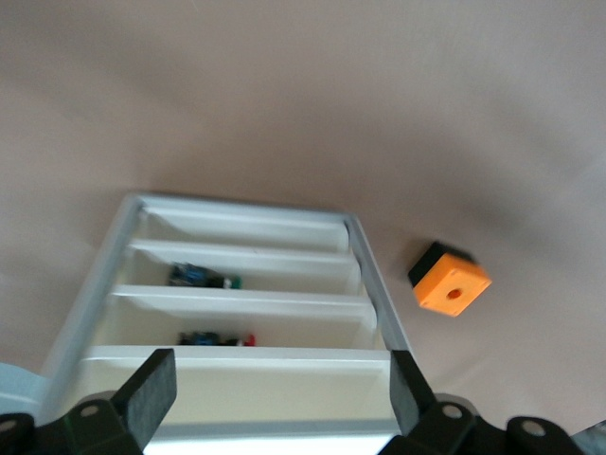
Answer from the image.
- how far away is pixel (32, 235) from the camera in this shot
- 474 mm
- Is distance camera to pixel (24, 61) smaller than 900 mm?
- yes
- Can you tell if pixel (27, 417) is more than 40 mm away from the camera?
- yes
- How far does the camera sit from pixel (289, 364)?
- 311 mm
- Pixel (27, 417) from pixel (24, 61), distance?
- 389 mm
